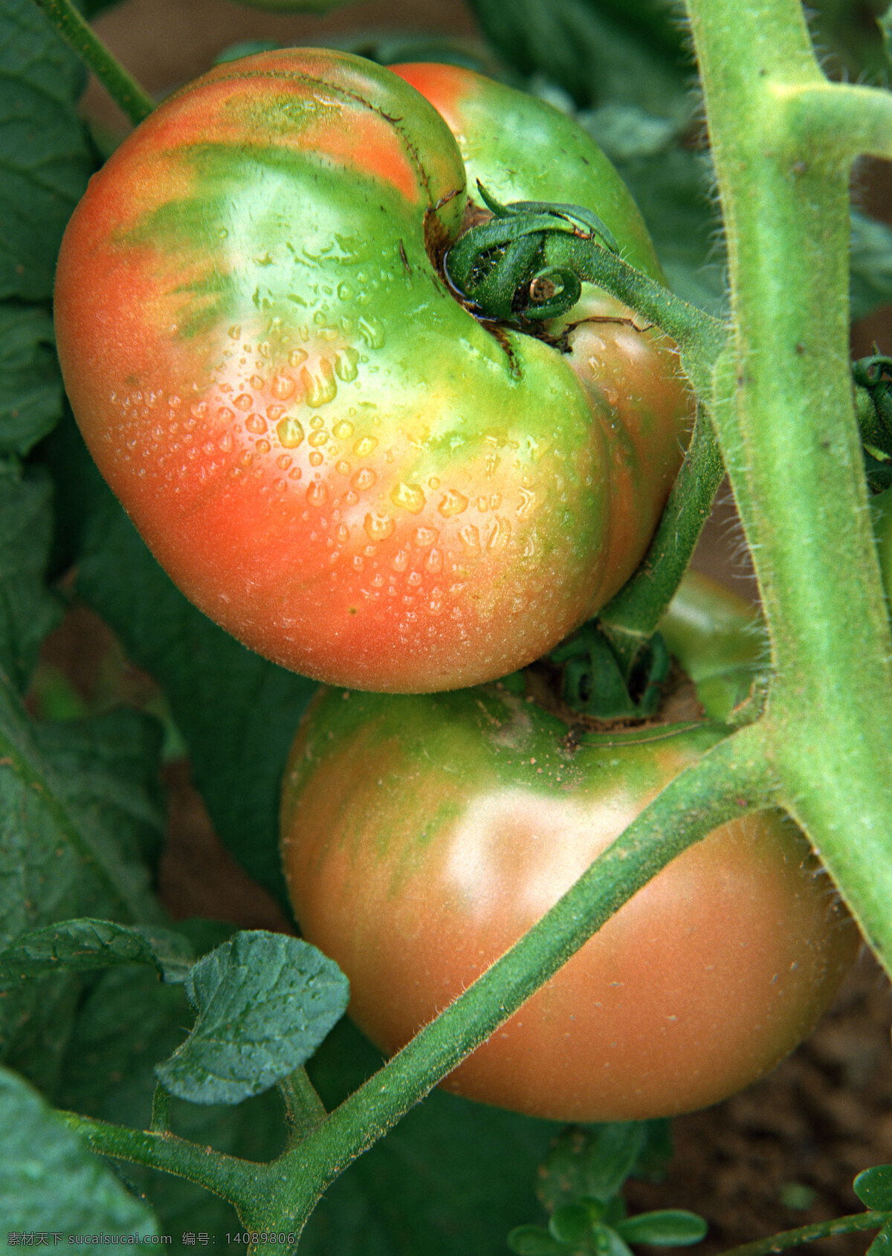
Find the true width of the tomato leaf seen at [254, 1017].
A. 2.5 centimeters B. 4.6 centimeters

A

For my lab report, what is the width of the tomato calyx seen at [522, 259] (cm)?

2.2 centimeters

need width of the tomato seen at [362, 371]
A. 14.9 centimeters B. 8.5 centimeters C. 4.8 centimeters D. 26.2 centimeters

B

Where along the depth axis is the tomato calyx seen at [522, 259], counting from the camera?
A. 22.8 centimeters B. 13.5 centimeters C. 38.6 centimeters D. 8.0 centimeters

A

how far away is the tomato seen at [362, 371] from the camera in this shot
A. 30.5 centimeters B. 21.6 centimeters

B

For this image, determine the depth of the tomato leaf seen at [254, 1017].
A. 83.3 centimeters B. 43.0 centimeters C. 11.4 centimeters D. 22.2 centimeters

D

